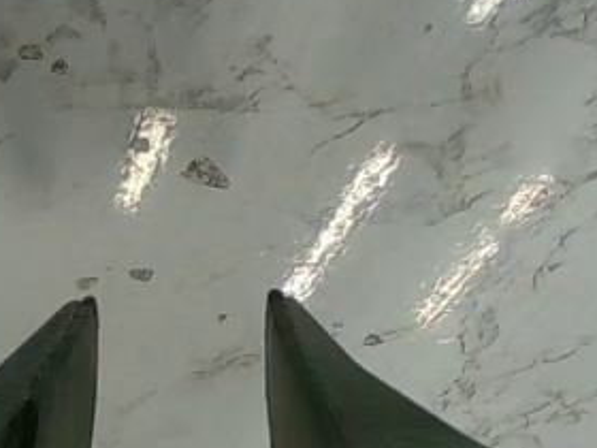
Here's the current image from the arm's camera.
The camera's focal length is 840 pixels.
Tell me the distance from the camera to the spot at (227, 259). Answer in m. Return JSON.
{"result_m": 0.184}
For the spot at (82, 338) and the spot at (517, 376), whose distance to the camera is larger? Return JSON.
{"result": "spot at (517, 376)"}
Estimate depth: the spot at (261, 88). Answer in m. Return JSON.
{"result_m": 0.147}
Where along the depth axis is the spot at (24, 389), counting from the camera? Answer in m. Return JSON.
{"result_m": 0.096}
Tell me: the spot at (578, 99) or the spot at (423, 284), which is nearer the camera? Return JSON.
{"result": "spot at (578, 99)"}
